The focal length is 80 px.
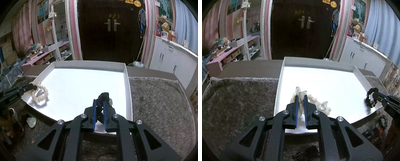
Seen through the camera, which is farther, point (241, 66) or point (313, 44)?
point (313, 44)

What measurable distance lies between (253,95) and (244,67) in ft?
0.576

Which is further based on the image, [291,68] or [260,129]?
[291,68]

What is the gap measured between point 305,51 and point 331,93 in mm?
1649

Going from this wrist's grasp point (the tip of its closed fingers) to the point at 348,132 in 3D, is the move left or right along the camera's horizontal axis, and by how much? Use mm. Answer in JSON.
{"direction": "right", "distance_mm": 44}

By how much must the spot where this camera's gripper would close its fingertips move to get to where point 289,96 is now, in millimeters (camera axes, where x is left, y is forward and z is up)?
(29, 53, -7)

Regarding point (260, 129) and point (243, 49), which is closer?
point (260, 129)

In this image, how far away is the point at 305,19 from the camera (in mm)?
1211

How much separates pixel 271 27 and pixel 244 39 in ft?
2.008

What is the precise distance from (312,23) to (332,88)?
159.6cm

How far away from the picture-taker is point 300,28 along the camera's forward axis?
1.346m

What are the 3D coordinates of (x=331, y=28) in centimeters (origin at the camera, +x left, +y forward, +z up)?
(-69.0, 134.6, 113.9)

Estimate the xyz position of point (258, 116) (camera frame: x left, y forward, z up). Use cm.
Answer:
(9.2, 13.2, -8.1)

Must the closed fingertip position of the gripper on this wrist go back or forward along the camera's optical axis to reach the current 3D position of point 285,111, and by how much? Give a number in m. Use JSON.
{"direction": "back", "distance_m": 0.053}

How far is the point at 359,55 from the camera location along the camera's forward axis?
3.076 feet

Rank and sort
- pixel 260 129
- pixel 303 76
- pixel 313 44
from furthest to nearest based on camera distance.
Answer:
pixel 313 44
pixel 303 76
pixel 260 129

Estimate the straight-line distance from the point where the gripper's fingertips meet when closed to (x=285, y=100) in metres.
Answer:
0.056

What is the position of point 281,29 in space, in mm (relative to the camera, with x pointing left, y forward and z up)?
(400, 1321, 1026)

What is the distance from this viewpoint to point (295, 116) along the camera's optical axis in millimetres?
74

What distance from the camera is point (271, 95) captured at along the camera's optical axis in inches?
7.13

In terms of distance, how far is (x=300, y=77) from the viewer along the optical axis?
243 millimetres

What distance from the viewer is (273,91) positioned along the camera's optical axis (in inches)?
7.43

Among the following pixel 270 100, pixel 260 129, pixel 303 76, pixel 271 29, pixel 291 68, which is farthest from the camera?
pixel 271 29

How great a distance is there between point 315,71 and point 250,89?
227 millimetres

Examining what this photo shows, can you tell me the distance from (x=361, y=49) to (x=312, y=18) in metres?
1.110

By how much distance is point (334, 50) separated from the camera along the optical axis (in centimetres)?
160.0

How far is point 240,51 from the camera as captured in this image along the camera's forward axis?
3.533 ft
